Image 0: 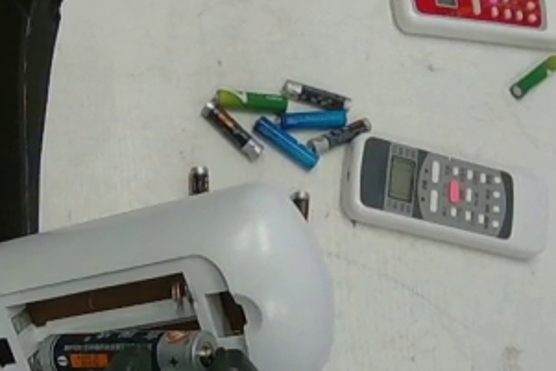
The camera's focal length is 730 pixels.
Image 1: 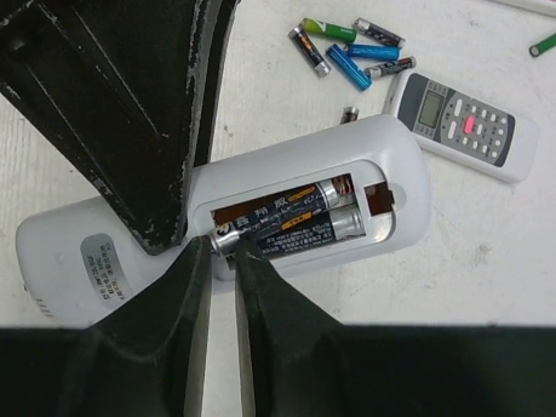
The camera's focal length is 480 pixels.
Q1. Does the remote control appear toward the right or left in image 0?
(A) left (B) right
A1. B

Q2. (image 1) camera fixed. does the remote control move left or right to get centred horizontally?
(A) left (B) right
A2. A

